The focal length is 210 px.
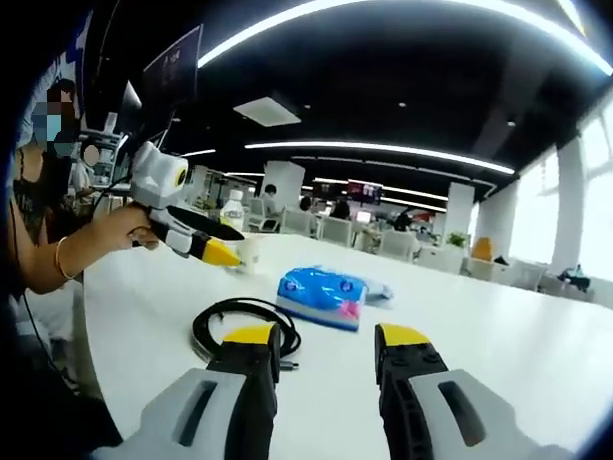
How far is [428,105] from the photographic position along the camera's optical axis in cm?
231.4

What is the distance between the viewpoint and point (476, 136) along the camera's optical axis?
8.010ft

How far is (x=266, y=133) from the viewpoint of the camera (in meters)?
4.617

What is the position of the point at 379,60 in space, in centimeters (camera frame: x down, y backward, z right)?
(-199.9, -179.0, 81.5)

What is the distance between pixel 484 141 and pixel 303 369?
4.134m

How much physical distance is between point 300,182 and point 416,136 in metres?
2.667

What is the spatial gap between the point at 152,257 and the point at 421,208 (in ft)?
16.833

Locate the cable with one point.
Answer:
(203, 330)

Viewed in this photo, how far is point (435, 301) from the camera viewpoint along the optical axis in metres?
0.461

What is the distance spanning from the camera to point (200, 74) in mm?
2460

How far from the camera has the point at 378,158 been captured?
440.7 cm

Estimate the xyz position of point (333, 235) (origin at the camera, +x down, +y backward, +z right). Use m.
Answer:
(0.077, -2.975, 0.380)

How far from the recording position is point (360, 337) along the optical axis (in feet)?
0.891

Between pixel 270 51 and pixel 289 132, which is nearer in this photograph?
pixel 270 51

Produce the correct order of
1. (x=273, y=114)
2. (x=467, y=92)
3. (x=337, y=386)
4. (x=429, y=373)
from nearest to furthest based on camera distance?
(x=429, y=373)
(x=337, y=386)
(x=467, y=92)
(x=273, y=114)

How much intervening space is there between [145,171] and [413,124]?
3813mm

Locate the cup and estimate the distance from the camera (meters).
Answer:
[252,253], 0.465 meters

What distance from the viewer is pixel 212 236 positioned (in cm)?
28.2

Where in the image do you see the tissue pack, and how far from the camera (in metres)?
[322,293], 0.319 metres

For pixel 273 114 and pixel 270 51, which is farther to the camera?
pixel 273 114
